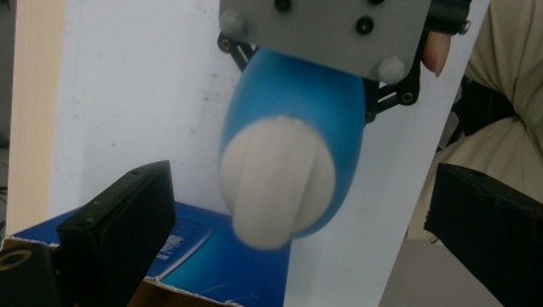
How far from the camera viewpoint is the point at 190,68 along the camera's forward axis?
0.358 m

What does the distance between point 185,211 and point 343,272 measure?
22.8 cm

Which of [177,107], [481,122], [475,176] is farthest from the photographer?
[481,122]

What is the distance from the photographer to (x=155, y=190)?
0.085m

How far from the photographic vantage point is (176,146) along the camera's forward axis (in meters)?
0.378

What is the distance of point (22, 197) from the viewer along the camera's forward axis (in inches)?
17.20

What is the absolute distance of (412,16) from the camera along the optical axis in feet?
0.237

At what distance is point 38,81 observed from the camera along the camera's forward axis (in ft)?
1.304

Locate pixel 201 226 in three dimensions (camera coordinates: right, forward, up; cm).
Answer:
(-8.3, 33.2, -8.7)

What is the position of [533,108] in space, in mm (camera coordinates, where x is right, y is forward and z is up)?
(424, 454, 73)

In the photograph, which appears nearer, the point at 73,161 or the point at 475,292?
the point at 73,161

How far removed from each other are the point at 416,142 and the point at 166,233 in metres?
0.331

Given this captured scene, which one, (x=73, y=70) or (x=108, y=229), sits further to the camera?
(x=73, y=70)

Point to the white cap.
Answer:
(276, 186)

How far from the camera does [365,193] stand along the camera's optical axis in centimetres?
36.2

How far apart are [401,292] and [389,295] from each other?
0.048 metres

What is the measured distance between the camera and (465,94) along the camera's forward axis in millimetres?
557

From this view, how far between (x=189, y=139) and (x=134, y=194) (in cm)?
31.1
